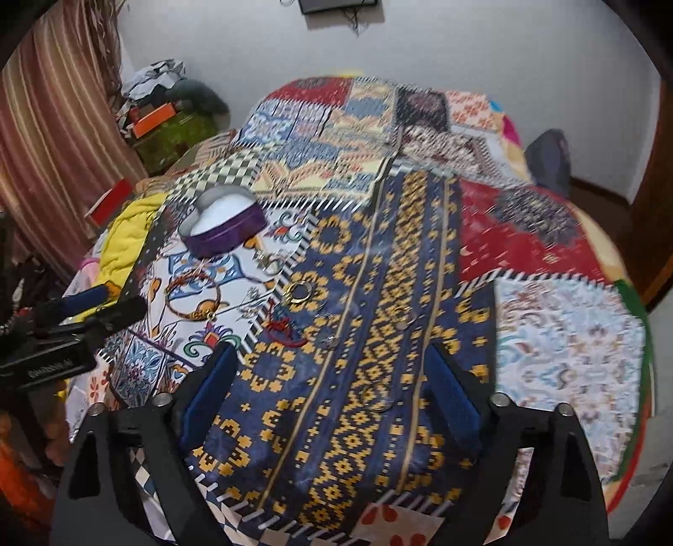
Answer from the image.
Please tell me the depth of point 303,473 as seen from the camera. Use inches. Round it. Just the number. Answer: 5
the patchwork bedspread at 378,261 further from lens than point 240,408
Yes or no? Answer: Yes.
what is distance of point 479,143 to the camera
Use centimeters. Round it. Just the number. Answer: 48
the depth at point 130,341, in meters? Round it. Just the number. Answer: 0.21
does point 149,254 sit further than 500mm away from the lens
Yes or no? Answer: No.
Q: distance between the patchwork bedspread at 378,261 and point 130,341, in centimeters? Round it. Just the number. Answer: 27
